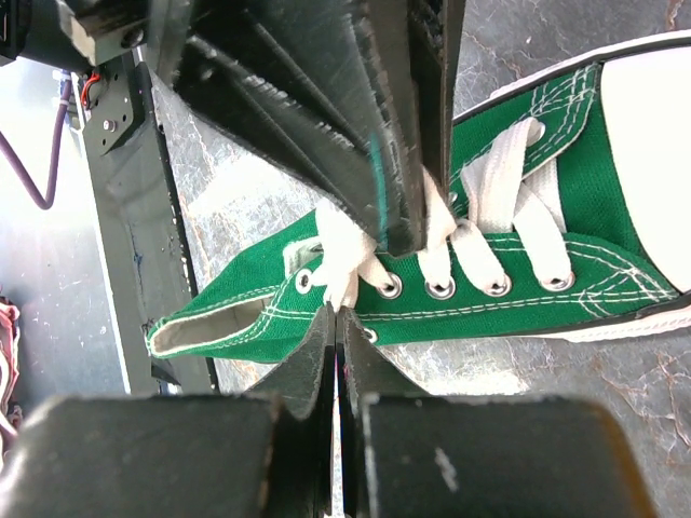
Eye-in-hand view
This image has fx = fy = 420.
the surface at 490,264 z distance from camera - 5.0 inches
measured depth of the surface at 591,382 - 6.2 inches
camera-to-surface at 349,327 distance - 4.8 inches
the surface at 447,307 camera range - 5.6 inches
